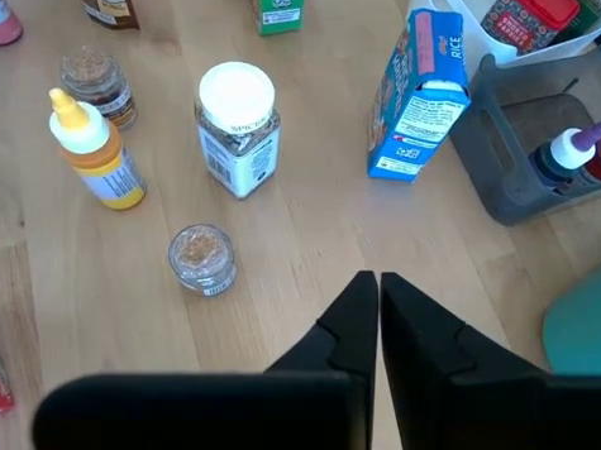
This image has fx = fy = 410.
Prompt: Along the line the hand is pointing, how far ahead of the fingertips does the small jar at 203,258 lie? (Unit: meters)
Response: 0.136 m

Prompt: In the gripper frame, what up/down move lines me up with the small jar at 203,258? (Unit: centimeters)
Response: down by 5.7 cm

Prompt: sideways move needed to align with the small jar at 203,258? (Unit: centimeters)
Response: left by 9.8 cm

